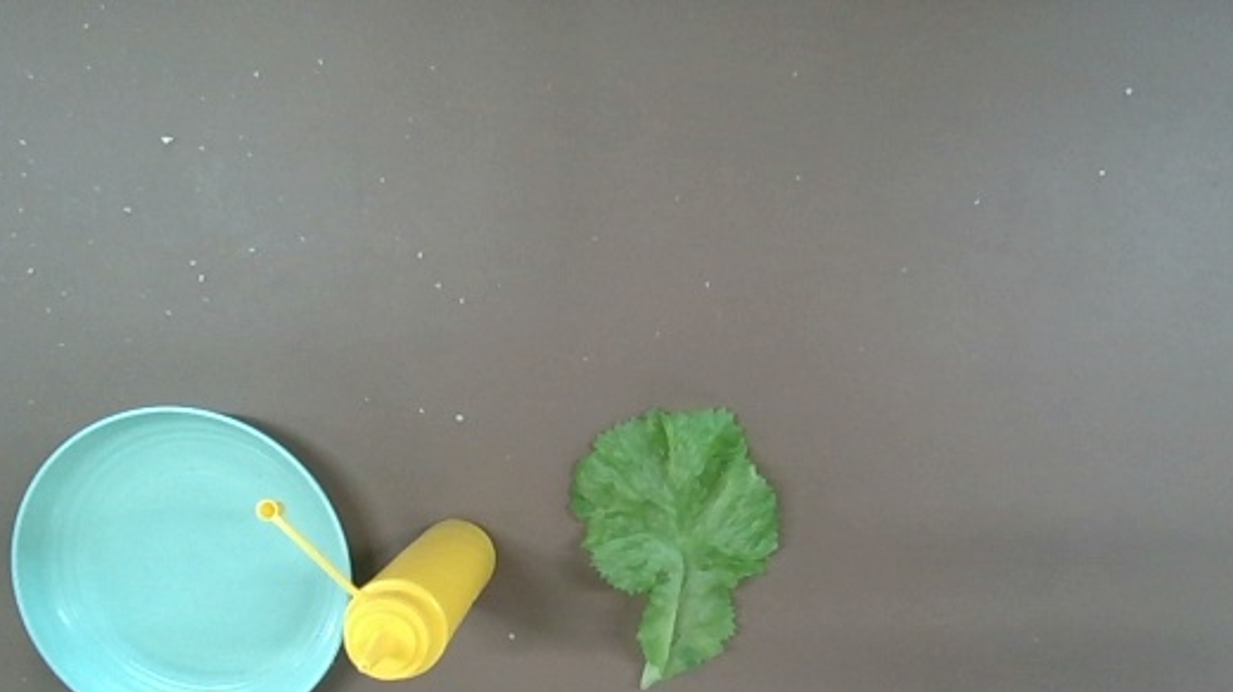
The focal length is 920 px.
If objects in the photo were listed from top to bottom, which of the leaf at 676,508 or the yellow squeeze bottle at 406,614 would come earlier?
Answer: the leaf
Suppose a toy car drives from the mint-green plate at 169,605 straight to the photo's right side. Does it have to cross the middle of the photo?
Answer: yes
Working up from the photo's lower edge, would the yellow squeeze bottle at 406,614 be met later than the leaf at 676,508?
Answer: no
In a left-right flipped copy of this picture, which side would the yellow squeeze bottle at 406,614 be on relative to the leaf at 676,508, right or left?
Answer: right
